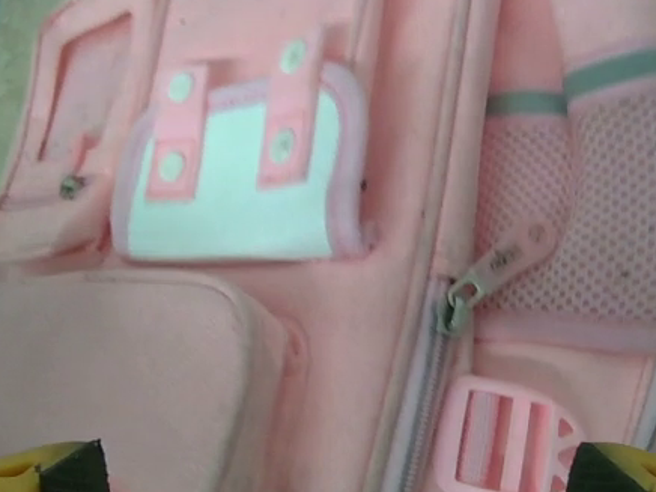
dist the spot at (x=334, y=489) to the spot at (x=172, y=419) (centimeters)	5.5
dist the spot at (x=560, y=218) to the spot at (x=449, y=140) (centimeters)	4.2
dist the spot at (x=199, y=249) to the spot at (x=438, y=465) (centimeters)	10.9
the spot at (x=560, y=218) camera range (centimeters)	18.2
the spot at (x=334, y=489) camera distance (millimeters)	173
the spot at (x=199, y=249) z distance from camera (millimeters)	212
